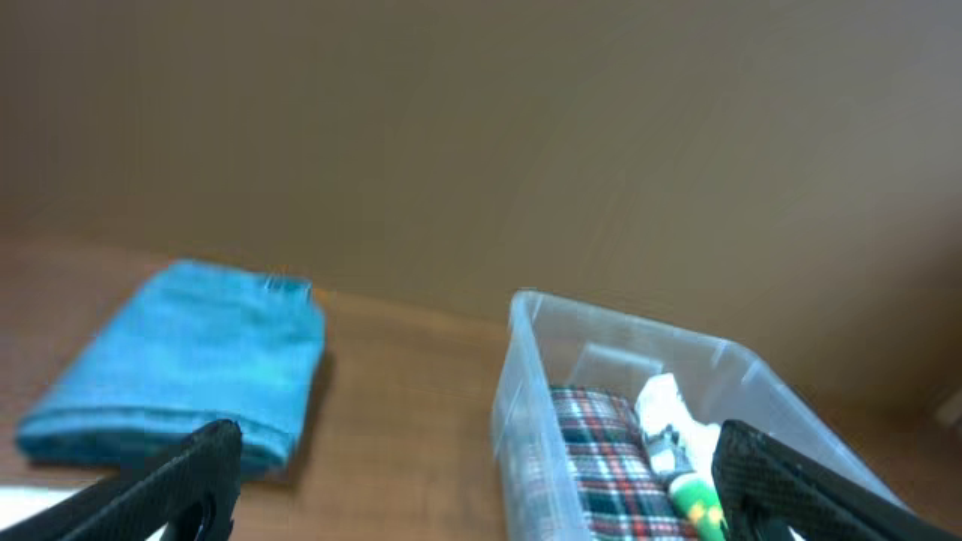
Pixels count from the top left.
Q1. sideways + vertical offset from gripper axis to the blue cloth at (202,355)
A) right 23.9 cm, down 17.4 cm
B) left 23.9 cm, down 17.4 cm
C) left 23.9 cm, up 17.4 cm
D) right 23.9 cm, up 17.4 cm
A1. B

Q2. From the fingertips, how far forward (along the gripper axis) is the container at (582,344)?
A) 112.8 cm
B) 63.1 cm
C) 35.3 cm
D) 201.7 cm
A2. C

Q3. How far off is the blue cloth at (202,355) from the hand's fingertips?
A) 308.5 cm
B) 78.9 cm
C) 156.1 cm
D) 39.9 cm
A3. D

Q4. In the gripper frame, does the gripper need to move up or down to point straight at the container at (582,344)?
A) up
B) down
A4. B

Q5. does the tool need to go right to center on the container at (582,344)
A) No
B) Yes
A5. B

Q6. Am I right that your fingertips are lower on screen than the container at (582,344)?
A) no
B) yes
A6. B

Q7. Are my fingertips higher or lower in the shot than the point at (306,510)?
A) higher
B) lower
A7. A

